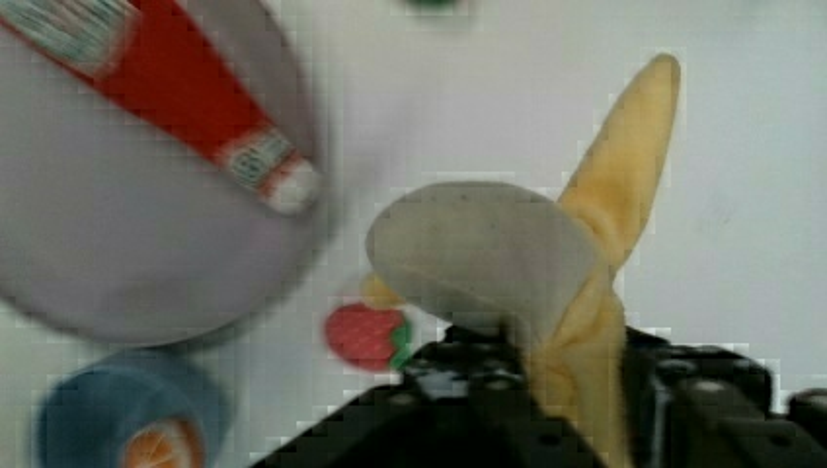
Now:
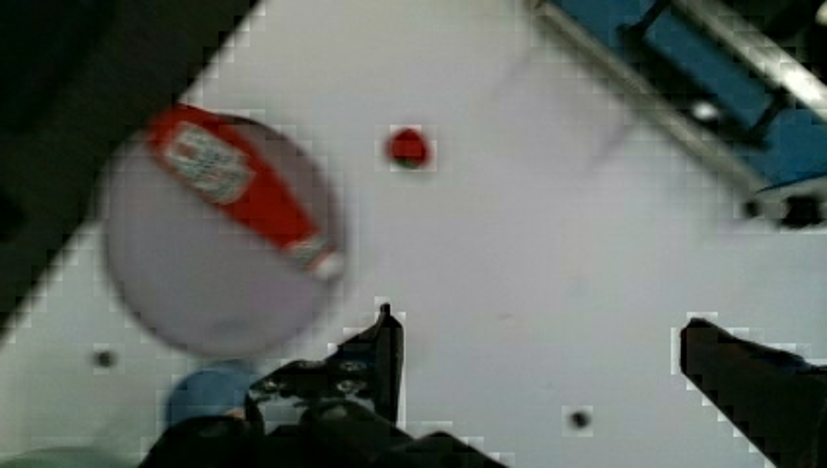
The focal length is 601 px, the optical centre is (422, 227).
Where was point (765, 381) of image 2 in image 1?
on the gripper
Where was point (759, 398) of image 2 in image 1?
on the gripper
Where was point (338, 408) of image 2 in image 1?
on the gripper
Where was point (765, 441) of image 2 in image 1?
on the gripper
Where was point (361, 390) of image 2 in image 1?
on the gripper
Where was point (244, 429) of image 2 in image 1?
on the gripper
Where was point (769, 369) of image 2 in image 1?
on the gripper
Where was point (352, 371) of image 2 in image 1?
on the gripper
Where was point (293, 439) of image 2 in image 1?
on the gripper
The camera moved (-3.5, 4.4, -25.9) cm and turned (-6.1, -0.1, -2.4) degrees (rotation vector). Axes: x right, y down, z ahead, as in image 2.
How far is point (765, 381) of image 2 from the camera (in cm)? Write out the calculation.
In image 1: it moves with the camera, so can't triangulate
Estimated depth ≈ 13.3 cm
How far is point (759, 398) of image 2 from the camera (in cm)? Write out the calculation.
In image 1: it moves with the camera, so can't triangulate
Estimated depth ≈ 13.5 cm
